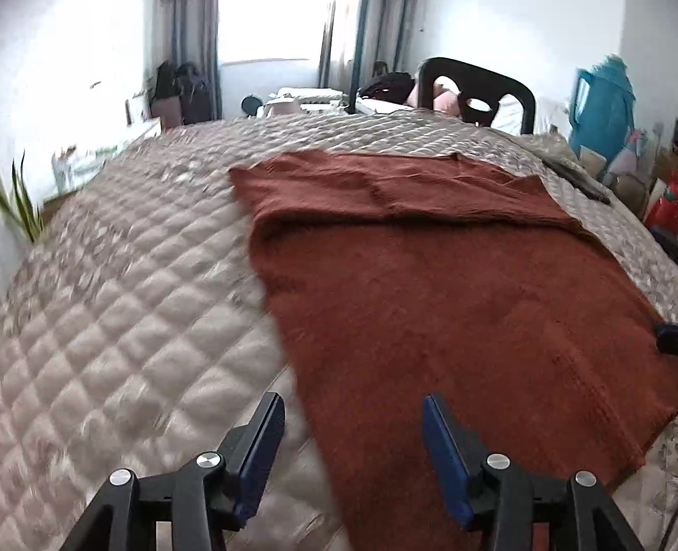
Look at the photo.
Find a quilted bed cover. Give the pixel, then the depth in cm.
column 115, row 323, 15.4 centimetres

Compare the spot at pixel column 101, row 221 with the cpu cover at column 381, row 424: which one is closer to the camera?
I can't tell, because I don't see any cpu cover.

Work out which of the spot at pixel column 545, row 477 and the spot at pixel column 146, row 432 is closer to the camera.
The spot at pixel column 545, row 477

